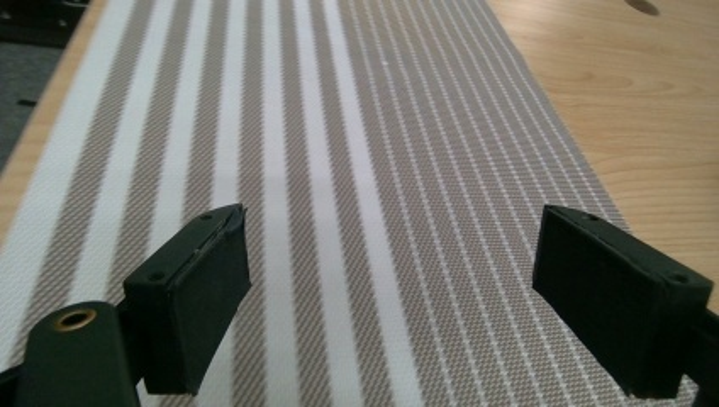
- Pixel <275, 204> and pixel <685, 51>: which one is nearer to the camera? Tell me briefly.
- Should be pixel <275, 204>.
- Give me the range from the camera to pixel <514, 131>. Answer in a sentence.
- It's about 243 millimeters away.
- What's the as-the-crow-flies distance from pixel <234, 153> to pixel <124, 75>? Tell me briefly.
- 78 millimeters
